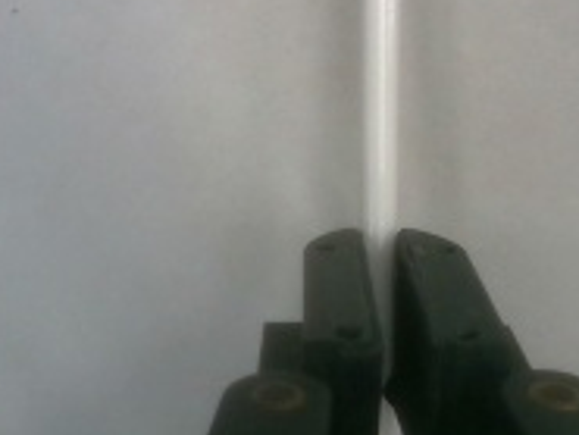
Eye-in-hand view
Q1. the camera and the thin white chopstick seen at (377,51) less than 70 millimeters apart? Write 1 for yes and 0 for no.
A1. 0

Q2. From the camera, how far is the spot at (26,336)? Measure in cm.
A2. Close to 13 centimeters.

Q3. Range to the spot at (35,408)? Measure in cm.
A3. Close to 13 centimeters.

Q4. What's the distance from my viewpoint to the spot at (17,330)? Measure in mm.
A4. Maybe 132 millimeters.

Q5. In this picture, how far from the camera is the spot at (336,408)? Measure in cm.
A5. I'd estimate 7 centimeters.

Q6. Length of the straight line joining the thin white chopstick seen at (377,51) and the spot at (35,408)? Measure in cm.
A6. 9 centimeters

